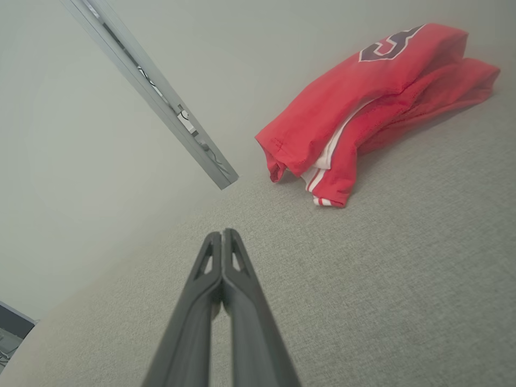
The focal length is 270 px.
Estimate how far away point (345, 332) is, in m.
0.174
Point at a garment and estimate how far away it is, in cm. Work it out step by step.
Pixel: (405, 81)
Edges: (291, 171), (466, 40)
Size in the image = √((466 - 291)² + (171 - 40)²) = 219 px
Real size ≈ 19.4 cm
Distance from the camera = focal length × real size / size in the image = 270 × 19.4 / 219 = 23.9 cm
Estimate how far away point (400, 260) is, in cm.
18.2
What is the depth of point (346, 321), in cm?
17.7
